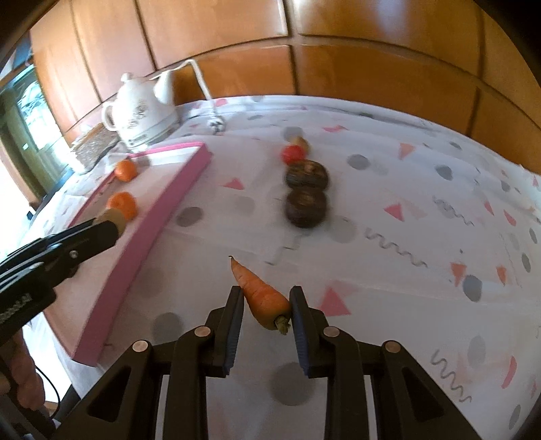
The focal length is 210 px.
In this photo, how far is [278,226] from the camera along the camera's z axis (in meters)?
0.189

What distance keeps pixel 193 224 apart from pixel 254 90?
0.357m

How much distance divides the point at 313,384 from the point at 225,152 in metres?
0.288

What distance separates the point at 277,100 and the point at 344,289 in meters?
0.372

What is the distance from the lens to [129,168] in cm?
27.8

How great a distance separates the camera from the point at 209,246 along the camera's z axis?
18.5cm

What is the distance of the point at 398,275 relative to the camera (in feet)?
0.475

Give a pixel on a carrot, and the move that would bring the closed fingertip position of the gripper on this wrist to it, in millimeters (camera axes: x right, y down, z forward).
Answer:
[262,295], offset (-3, -4, -18)

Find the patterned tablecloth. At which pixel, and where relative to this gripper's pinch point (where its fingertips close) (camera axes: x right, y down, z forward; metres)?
[405, 210], offset (0.148, -0.064, 0.054)

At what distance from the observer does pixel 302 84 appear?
0.335 m

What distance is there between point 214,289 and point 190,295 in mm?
21

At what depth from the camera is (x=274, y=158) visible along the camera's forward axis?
0.251 metres

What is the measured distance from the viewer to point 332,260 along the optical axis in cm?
16.3

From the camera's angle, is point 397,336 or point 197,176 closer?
point 397,336

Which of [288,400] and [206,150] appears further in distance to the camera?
[206,150]

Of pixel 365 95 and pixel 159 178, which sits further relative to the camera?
pixel 365 95

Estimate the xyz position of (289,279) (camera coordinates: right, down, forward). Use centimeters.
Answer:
(1.8, 3.3, 15.7)

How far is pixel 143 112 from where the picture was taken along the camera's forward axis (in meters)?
0.320

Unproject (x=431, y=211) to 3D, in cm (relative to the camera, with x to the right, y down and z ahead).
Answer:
(18.6, -2.7, 17.7)
